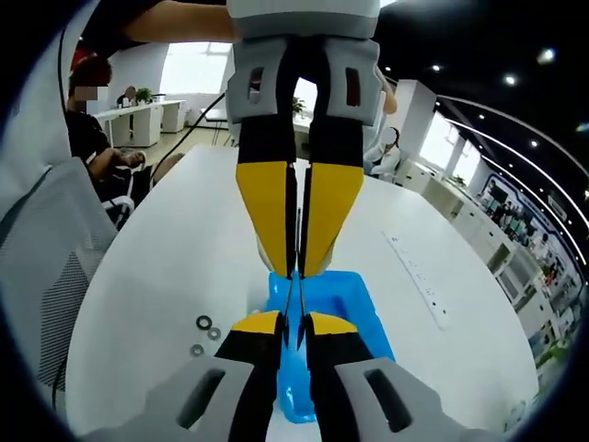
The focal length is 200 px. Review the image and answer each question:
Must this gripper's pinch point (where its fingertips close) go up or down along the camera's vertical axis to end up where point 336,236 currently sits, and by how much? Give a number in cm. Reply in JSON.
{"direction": "up", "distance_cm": 5.7}

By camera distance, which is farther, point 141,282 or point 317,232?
point 141,282

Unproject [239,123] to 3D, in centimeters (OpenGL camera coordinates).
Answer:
(-2.5, 4.4, -7.4)

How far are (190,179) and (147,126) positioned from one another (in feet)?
10.431

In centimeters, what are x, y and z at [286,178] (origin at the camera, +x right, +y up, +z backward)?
(-0.4, 1.7, -7.1)

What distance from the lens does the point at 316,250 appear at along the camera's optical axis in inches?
2.95

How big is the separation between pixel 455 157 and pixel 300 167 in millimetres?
5819

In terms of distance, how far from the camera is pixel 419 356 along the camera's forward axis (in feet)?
0.653

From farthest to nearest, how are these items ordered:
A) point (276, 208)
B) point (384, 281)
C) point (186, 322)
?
point (384, 281)
point (186, 322)
point (276, 208)

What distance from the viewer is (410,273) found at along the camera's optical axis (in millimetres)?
356

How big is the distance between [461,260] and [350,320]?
55.2 centimetres

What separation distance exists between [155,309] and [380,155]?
2.400 m

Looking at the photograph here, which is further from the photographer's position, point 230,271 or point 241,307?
point 230,271

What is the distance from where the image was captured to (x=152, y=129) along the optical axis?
2305 mm

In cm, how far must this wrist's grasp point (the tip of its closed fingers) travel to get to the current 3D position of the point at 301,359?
10.2

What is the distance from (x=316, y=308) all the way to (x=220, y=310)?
12.4 cm

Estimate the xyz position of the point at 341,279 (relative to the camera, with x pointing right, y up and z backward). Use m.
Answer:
(0.059, -0.071, -0.244)

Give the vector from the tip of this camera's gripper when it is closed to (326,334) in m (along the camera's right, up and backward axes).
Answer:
(0.009, 0.012, 0.048)

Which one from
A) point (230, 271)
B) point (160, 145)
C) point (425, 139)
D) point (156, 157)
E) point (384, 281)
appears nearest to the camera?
point (230, 271)

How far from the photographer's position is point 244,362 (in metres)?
0.055

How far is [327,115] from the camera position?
0.070m

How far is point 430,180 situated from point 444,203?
44.2cm

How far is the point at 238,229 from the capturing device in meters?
0.332

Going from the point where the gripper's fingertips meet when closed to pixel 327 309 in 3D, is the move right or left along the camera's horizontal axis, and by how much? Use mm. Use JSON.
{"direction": "right", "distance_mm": 37}

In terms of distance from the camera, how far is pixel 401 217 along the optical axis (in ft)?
1.913

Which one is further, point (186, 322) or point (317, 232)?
point (186, 322)

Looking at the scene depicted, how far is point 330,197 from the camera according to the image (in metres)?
0.071
